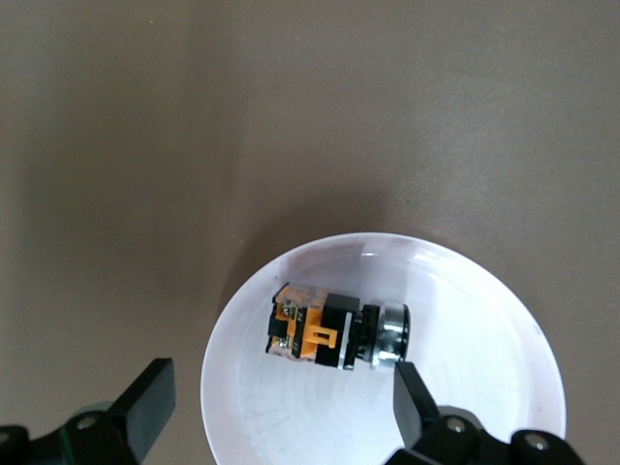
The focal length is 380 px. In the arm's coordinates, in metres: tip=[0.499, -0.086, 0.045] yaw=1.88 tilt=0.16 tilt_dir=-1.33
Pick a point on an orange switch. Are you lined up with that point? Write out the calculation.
Orange switch: pixel (335, 333)
Spot straight below the gripper: (294, 356)
Error right in the image ≈ 0.019 m
Error up in the image ≈ 0.012 m
Image right, in the arm's axes = (cos(yaw), sin(yaw)) = (cos(1.88), sin(1.88)) = (-0.304, 0.953)
Image up, in the arm's axes = (-sin(yaw), cos(yaw)) = (-0.953, -0.304)
Move = error right × image right + error up × image up = 0.019 × (-0.304, 0.953) + 0.012 × (-0.953, -0.304) = (-0.017, 0.014) m
Target = tip + move = (0.499, -0.086) + (-0.017, 0.014) = (0.482, -0.072) m
Length of the move = √((-0.017)² + 0.014²) = 0.022 m
Lined up (within 0.02 m)? 0.022 ≥ 0.02, so no
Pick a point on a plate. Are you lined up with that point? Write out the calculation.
Plate: pixel (484, 407)
Spot straight below the gripper: (294, 356)
Error right in the image ≈ 0.096 m
Error up in the image ≈ -0.037 m
Image right, in the arm's axes = (cos(yaw), sin(yaw)) = (cos(1.88), sin(1.88)) = (-0.304, 0.953)
Image up, in the arm's axes = (-sin(yaw), cos(yaw)) = (-0.953, -0.304)
Move = error right × image right + error up × image up = 0.096 × (-0.304, 0.953) + (-0.037) × (-0.953, -0.304) = (0.006, 0.103) m
Target = tip + move = (0.499, -0.086) + (0.006, 0.103) = (0.505, 0.017) m
Length of the move = √(0.006² + 0.103²) = 0.103 m
Lined up (within 0.02 m)? 0.103 ≥ 0.02, so no
